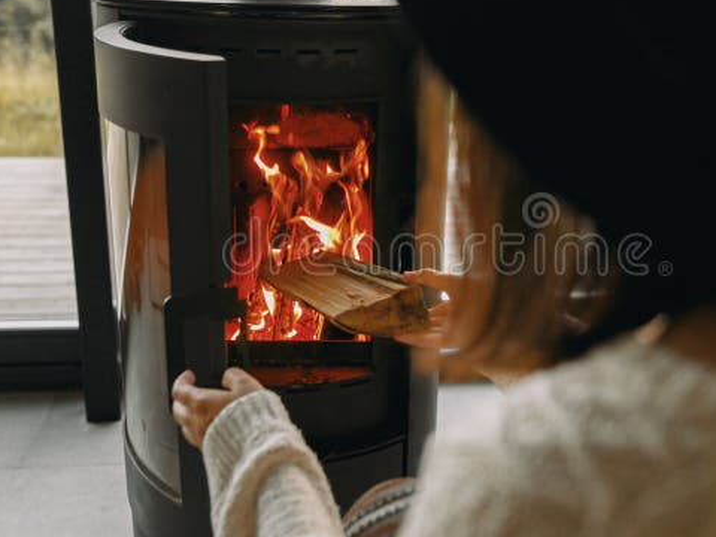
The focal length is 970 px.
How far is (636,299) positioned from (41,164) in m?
2.14

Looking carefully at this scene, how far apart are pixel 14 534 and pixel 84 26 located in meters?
1.04

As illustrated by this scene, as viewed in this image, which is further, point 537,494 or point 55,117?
point 55,117

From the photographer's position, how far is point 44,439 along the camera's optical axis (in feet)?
7.63

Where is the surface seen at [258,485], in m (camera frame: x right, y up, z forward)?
(-0.09, -0.19, 0.87)

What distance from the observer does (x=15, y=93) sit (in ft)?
7.54

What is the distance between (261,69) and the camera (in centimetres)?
125

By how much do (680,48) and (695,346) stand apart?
0.48 ft

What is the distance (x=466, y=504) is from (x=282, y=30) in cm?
88

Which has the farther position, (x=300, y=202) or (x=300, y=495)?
(x=300, y=202)

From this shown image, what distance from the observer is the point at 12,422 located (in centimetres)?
240

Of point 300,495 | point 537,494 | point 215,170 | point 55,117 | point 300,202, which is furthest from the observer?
point 55,117

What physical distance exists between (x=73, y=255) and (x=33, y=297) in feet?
1.27

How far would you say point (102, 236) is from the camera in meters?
2.22

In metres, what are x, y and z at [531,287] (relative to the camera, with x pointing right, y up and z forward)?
(0.11, -0.01, 0.61)

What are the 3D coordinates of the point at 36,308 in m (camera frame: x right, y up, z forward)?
(-0.81, -0.10, 2.56)

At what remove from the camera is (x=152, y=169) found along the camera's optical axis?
1279 mm

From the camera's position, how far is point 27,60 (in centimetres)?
226

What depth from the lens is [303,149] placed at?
1391 millimetres

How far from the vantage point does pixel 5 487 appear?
2.15 metres

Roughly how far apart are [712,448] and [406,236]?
3.28 ft

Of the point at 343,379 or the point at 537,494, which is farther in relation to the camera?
the point at 343,379

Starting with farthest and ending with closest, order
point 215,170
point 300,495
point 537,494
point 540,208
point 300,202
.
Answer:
point 300,202, point 215,170, point 300,495, point 540,208, point 537,494
